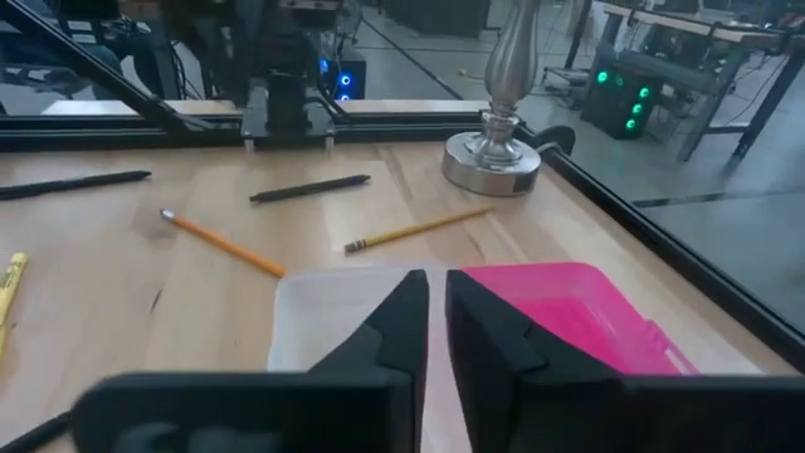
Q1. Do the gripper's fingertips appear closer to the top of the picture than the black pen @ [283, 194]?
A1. Nope.

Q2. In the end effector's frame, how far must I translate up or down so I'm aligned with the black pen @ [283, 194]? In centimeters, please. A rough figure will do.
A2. The TCP, moving up or down in the gripper frame to center on the black pen @ [283, 194], needs to go 8 cm down.

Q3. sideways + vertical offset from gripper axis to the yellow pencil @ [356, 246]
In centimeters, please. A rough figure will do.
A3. Move 6 cm to the left and 11 cm down.

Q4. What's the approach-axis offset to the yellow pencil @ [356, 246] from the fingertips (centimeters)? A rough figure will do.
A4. Approx. 27 cm.

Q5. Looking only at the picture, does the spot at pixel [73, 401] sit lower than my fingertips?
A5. Yep.

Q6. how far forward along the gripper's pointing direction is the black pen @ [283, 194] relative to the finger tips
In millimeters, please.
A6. About 345 mm, forward only.

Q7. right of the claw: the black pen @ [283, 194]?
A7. Nope

